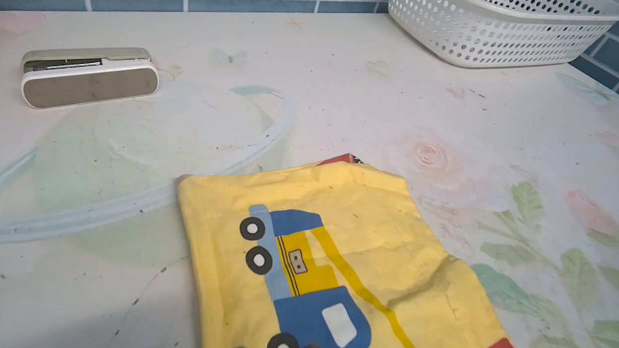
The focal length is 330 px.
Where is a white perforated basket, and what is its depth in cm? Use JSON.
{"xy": [492, 11], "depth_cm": 39.8}
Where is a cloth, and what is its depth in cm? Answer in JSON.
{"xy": [323, 265], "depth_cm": 21.6}
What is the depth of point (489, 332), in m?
0.204
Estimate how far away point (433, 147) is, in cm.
33.2
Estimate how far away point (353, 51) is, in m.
0.447
